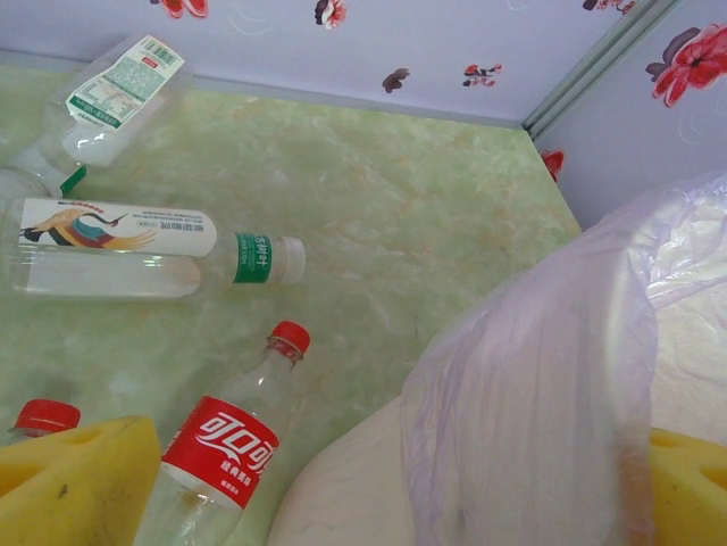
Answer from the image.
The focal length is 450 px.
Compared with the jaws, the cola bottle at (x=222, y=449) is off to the left.
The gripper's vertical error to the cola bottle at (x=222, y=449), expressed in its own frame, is 15.1 centimetres down.
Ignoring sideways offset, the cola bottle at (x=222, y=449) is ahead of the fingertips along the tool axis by 11.1 centimetres.
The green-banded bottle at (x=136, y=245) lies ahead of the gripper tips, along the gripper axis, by 20.0 centimetres.
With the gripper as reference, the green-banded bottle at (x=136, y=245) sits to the left.
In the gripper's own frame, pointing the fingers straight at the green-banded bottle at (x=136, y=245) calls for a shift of 15.9 centimetres left and 5.8 centimetres down.
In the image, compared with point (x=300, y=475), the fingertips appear higher.
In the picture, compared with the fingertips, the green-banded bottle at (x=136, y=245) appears higher.
